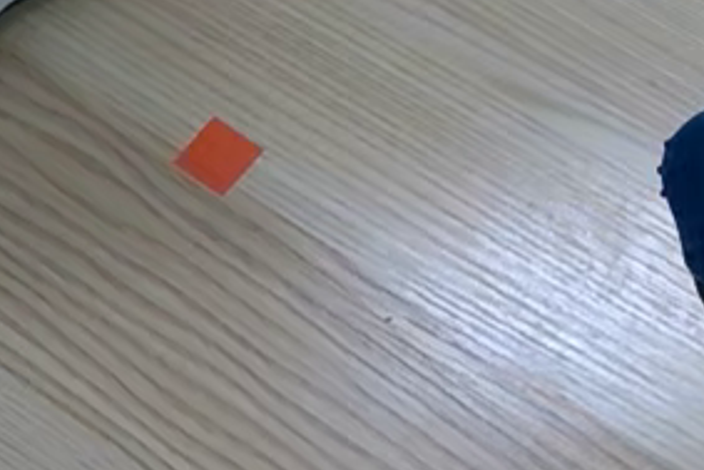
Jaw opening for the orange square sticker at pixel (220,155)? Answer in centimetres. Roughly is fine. 2 cm
